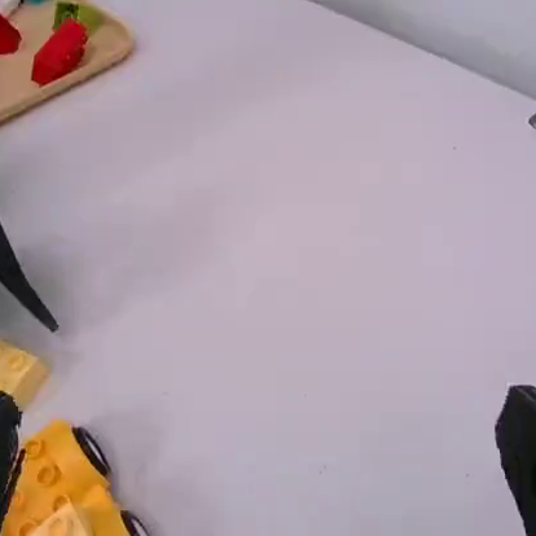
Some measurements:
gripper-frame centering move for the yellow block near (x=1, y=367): left 14 centimeters, down 11 centimeters
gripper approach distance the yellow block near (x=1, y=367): 14 centimeters
